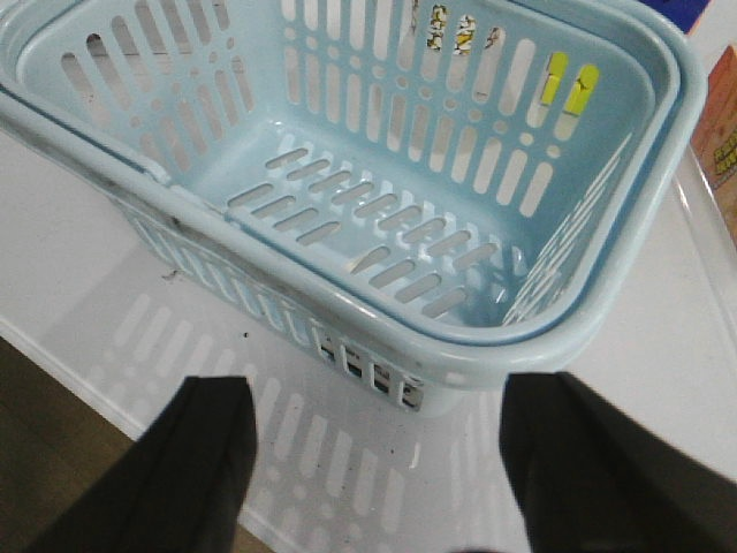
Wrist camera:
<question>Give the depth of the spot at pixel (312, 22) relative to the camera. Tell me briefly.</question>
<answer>The z-distance from the camera to the spot at pixel (312, 22) is 0.408 m.</answer>
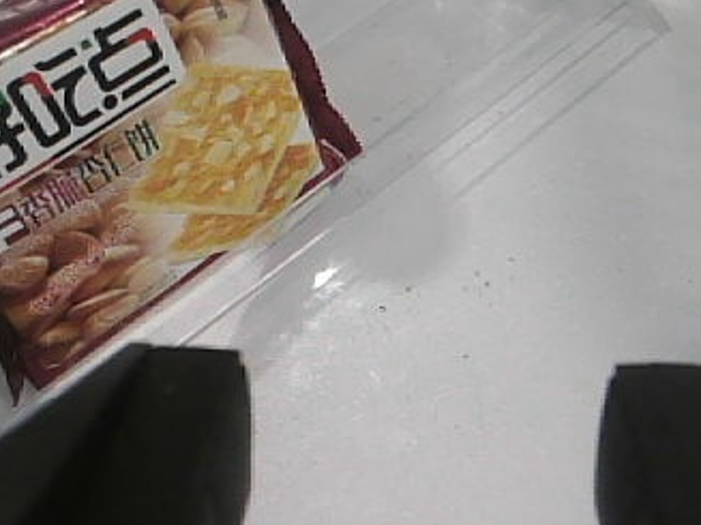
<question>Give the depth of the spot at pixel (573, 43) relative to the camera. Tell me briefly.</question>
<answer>The z-distance from the camera to the spot at pixel (573, 43) is 0.459 m.</answer>
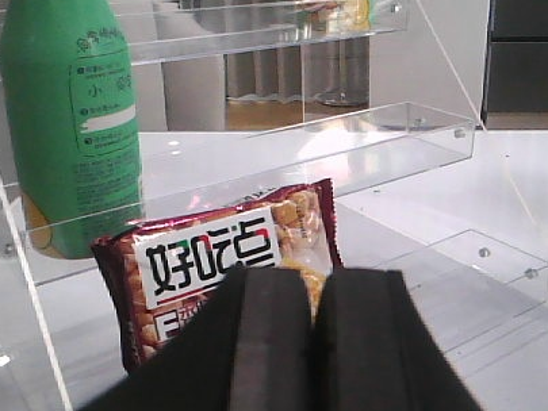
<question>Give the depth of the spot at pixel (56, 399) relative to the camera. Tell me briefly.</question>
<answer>The z-distance from the camera to the spot at pixel (56, 399) is 0.427 m.</answer>
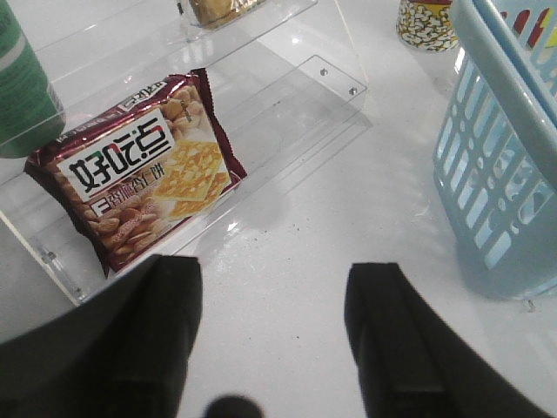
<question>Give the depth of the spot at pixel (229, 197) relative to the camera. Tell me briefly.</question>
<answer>The z-distance from the camera to the spot at pixel (229, 197) is 0.417 m.</answer>
